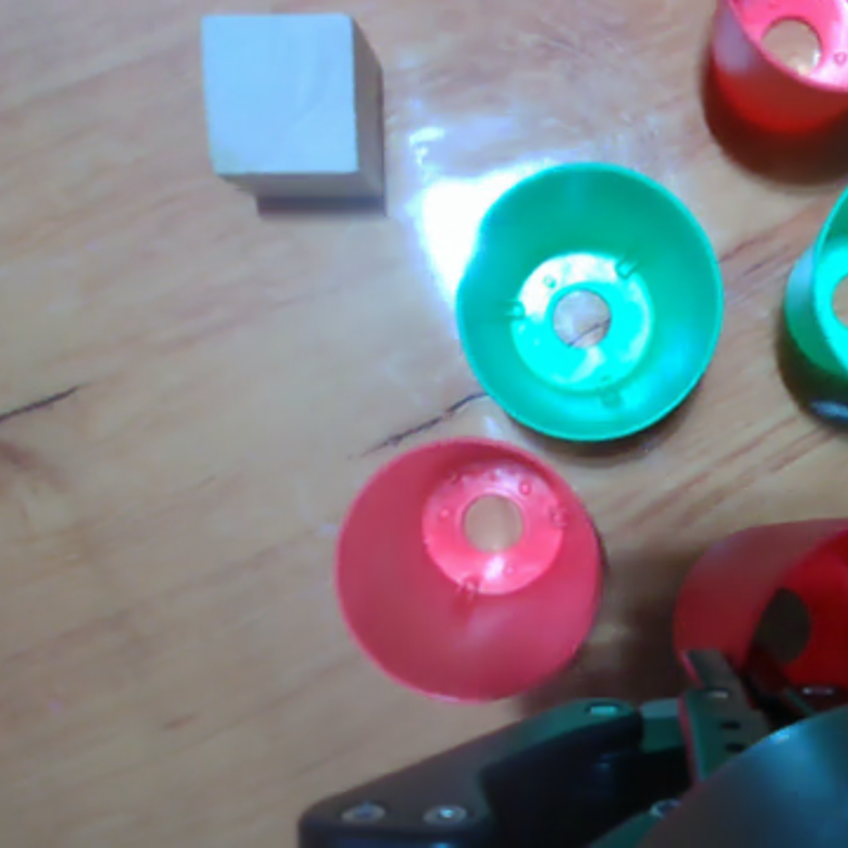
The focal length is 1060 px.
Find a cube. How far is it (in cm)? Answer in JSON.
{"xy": [290, 62], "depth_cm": 33.4}
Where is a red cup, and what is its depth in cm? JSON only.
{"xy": [469, 615], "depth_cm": 37.4}
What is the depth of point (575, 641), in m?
0.306
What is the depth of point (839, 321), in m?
0.388
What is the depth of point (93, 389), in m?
0.394
